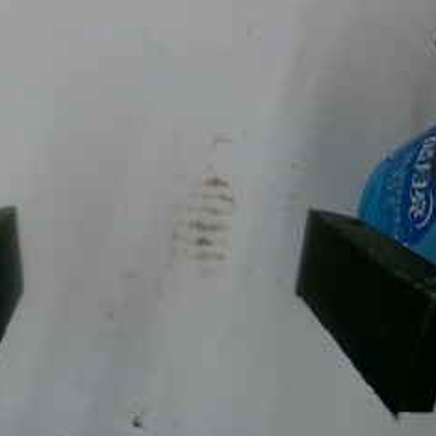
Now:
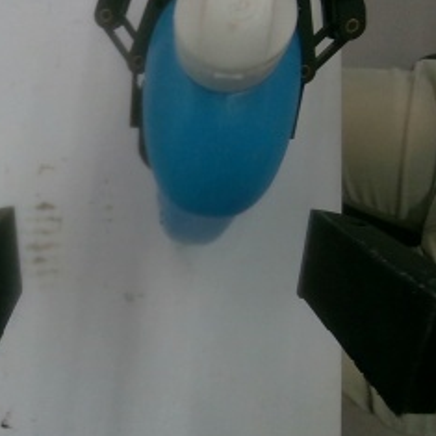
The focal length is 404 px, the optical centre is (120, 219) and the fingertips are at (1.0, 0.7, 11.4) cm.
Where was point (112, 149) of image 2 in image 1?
[304, 129]
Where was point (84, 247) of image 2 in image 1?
[258, 235]
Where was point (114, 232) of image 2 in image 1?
[295, 223]
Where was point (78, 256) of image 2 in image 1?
[250, 244]
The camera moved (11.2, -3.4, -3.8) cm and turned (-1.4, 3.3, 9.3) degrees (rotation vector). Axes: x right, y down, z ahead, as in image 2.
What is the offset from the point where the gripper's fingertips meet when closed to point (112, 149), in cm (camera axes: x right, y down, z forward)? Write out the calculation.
Same point in image 1: (304, 129)
Lens distortion: small
With the camera's turn undone = (304, 129) rotated by (1.4, -3.3, -9.3) degrees = (260, 95)
Shift in x = 260 - 112 = 148 px
Pixels from centre = 260 - 120 = 140 px
Depth = (focal length * move right - pixels from centre * move ahead) / shift = (404 * 11.2 - 140 * (-3.8)) / 148 = (4524.8 - (-532)) / 148 = 5056.8 / 148 = 34.2 cm
Right of the camera = (x - centre x) * depth / focal length = (112 - 120) * 34.2 / 404 = -0.7 cm
Down from the camera = (y - centre y) * depth / focal length = (149 - 219) * 34.2 / 404 = -5.9 cm
Offset = (right, down, depth) - fingertips = (-0.7, -5.9, 34.2) - (1.0, 0.7, 11.4) = (-1.7, -6.6, 22.8) cm
If I closed now, would that point be between the fingertips? no
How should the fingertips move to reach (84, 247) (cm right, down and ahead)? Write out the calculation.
Same point in image 1: (258, 235)
Lens distortion: small
With the camera's turn undone = (258, 235) rotated by (1.4, -3.3, -9.3) degrees = (233, 205)
Shift in x = 233 - 84 = 149 px
Pixels from centre = 233 - 120 = 113 px
Depth = (focal length * move right - pixels from centre * move ahead) / shift = (404 * 11.2 - 113 * (-3.8)) / 149 = (4524.8 - (-429.4)) / 149 = 4954.2 / 149 = 33.2 cm
Right of the camera = (x - centre x) * depth / focal length = (84 - 120) * 33.2 / 404 = -3.0 cm
Down from the camera = (y - centre y) * depth / focal length = (247 - 219) * 33.2 / 404 = 2.3 cm
Offset = (right, down, depth) - fingertips = (-3.0, 2.3, 33.2) - (1.0, 0.7, 11.4) = (-4.0, 1.6, 21.8) cm
If I closed now, would that point be between the fingertips? no
